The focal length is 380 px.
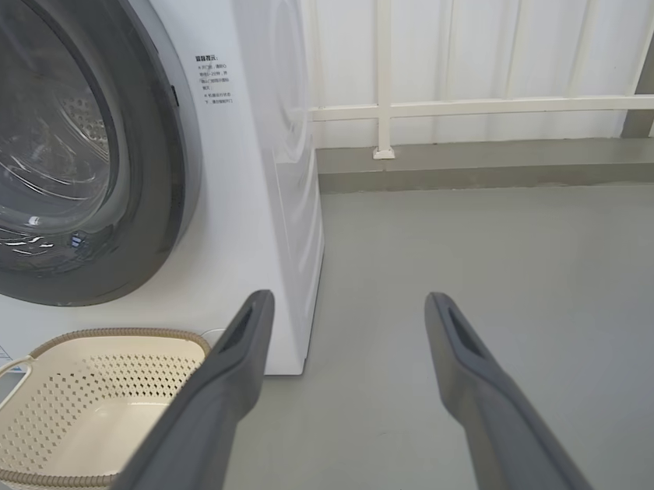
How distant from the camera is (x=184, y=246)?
1.584ft

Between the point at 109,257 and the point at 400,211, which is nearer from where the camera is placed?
the point at 109,257

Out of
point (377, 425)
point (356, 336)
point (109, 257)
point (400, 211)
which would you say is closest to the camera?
point (109, 257)

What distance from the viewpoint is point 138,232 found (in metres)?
0.42

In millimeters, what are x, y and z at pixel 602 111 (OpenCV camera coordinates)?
(889, -431, 1189)

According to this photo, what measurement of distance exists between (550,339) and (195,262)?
58.2cm

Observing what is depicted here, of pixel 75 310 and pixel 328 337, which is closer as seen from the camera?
pixel 75 310

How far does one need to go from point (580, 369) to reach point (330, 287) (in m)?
0.46

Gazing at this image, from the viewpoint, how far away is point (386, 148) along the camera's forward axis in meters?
1.19

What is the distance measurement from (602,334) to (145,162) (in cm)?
73.5

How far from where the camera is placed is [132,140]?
376mm

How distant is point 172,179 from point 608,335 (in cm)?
71.5

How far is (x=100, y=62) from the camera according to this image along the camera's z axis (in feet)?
1.12

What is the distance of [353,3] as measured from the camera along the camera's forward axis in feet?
3.29

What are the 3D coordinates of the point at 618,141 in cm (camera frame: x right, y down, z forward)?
(96.2, -34.3, 121.4)

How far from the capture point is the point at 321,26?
1.04m

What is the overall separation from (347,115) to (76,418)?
0.94 metres

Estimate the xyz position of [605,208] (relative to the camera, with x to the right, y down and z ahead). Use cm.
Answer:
(75.1, -9.7, 100.1)

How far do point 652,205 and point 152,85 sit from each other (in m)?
1.22

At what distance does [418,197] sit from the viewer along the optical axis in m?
1.15

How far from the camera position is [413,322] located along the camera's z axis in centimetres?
70.5

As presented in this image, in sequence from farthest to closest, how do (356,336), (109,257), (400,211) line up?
(400,211) > (356,336) > (109,257)

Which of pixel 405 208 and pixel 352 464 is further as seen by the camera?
pixel 405 208
